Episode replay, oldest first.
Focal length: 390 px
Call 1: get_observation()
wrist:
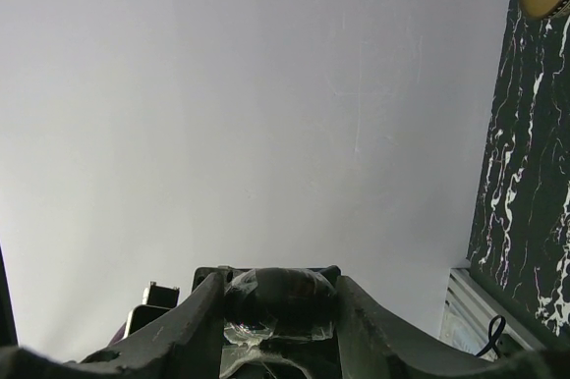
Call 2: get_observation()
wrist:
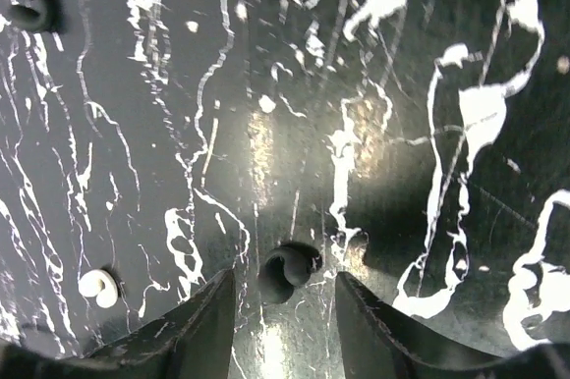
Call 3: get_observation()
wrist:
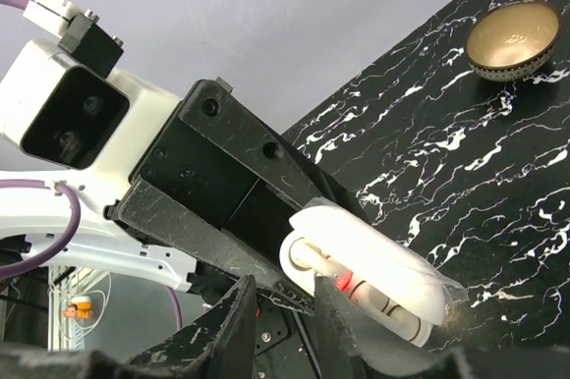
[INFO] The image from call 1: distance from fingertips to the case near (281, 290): 2.1 centimeters
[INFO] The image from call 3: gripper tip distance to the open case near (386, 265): 4.0 centimeters
